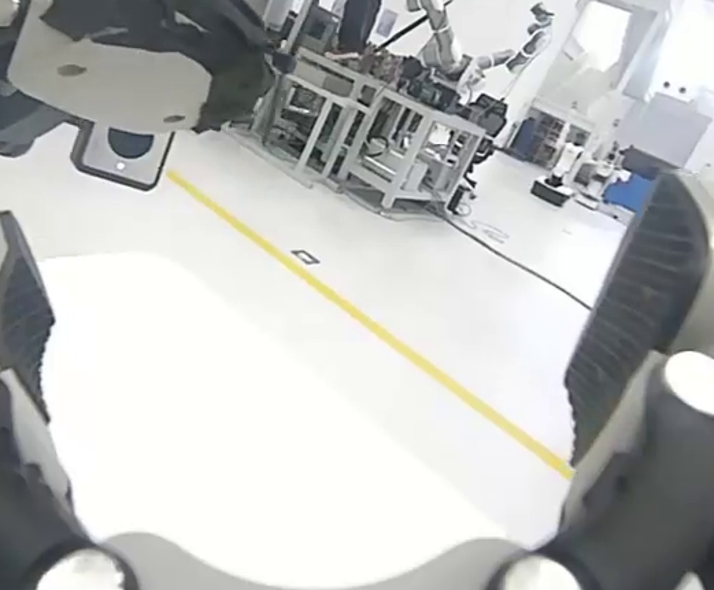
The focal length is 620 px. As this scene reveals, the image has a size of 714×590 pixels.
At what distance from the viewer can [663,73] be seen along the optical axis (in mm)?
6213

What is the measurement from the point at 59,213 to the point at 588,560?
2.41 metres

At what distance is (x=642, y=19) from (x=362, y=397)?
5.62 m

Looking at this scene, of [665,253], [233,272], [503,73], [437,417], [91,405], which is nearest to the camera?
[665,253]

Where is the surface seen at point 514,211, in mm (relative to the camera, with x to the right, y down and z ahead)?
(1468, -834, 5808)

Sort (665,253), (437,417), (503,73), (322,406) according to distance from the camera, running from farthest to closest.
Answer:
(503,73), (437,417), (322,406), (665,253)

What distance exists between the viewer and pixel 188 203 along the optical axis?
2.85 meters

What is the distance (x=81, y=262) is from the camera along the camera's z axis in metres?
0.66

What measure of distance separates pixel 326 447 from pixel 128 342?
211mm

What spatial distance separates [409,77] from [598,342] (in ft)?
14.48

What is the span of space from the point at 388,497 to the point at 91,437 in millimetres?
260

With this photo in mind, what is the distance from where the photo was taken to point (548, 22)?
4.40 meters

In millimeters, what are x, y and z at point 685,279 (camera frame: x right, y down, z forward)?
(44, -3, 86)

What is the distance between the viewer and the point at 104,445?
47.0 cm

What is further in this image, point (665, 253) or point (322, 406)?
point (322, 406)

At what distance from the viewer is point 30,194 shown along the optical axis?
2208 mm

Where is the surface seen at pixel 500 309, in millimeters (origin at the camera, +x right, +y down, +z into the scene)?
(792, 38, 3555)

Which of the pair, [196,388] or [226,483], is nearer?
[226,483]

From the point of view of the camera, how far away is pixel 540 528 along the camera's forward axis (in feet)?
6.47

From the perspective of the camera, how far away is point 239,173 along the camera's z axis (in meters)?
3.62

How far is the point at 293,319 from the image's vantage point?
7.784ft

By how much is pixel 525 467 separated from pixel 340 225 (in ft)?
5.94

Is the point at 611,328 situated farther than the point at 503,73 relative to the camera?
No
